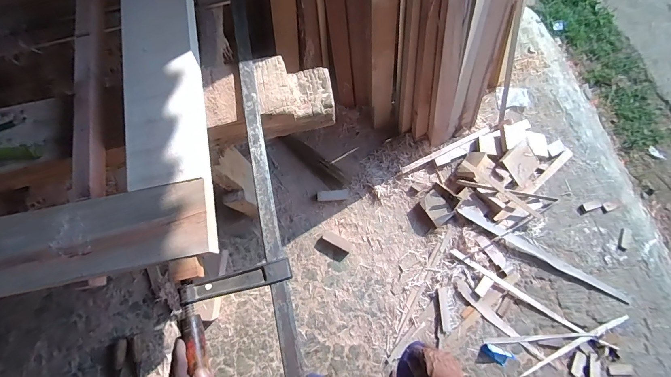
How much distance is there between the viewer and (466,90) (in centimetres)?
111.1

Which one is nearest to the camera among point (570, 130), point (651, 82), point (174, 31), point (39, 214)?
point (39, 214)

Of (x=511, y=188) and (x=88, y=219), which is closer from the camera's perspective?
(x=88, y=219)

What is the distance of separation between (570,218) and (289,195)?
1.067 m

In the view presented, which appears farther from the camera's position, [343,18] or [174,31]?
[343,18]

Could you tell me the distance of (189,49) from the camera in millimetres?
560

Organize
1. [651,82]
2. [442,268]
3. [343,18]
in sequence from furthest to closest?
1. [651,82]
2. [442,268]
3. [343,18]

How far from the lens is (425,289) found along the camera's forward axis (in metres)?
1.156

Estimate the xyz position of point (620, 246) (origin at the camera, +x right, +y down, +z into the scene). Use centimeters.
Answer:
(104.5, 21.5, 118.4)

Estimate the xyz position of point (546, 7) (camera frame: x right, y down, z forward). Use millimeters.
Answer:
(1052, -904, 1607)

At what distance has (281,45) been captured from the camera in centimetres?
111.6

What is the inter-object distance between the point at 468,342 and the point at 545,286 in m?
0.346

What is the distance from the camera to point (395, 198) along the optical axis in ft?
4.136

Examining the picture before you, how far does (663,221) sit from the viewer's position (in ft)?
4.299

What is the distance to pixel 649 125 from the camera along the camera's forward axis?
1437mm

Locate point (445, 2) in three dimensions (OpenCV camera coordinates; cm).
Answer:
(27.4, -46.3, 80.1)

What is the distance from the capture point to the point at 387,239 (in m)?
1.220

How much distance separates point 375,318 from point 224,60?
950mm

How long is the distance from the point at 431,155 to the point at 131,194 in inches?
41.57

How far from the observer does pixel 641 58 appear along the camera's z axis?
1536 mm

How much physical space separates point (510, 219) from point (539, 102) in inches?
21.34

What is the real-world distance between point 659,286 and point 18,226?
5.834 ft
